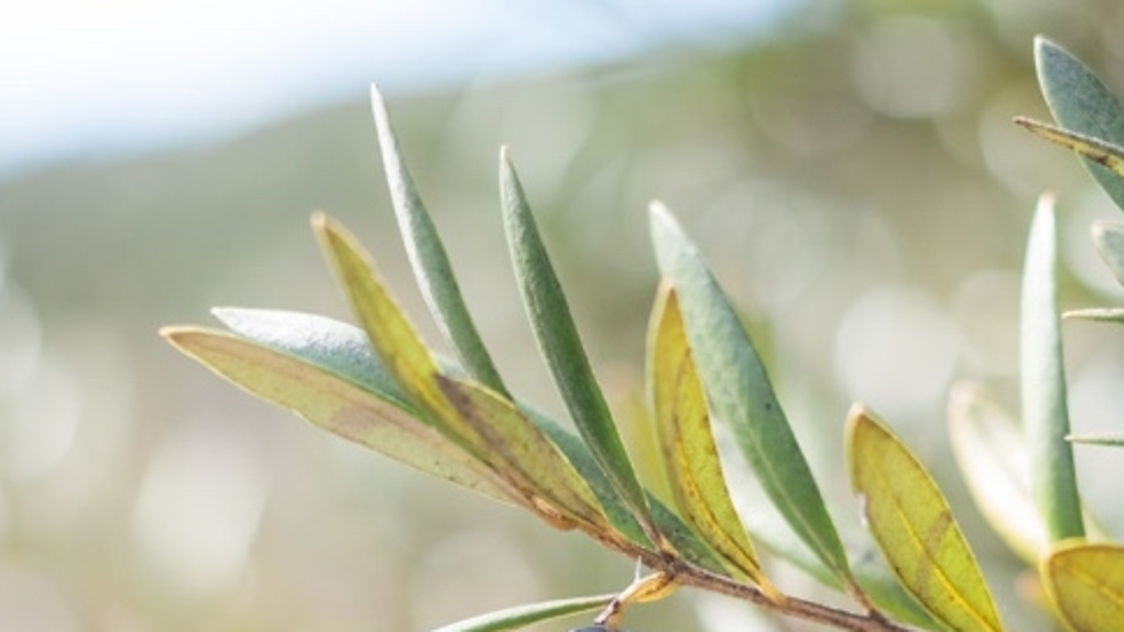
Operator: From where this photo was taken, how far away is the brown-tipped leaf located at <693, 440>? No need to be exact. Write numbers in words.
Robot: twenty-two centimetres
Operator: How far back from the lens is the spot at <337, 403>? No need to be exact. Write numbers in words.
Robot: twenty-one centimetres
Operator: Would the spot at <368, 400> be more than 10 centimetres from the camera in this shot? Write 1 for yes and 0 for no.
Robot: 1
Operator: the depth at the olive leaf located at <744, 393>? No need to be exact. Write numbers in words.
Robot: twenty-three centimetres
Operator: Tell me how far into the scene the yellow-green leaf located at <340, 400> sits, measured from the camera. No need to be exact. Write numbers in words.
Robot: twenty-one centimetres
